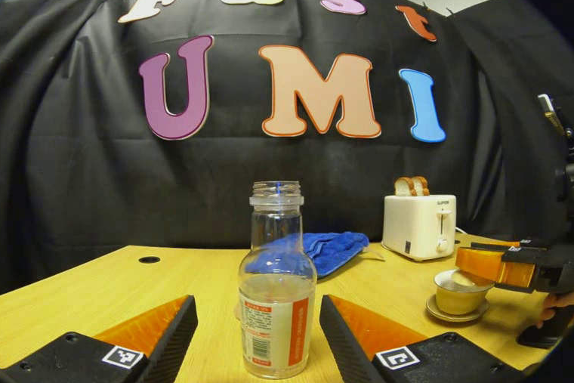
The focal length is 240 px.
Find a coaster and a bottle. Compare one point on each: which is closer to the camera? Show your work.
Coaster: at (436, 312), depth ≈ 19.3 cm
Bottle: at (279, 276), depth ≈ 14.6 cm
Compare the depths: 14.6 < 19.3
Closer: bottle
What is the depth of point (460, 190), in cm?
59.4
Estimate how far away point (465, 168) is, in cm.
59.7
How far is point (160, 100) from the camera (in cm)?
56.6
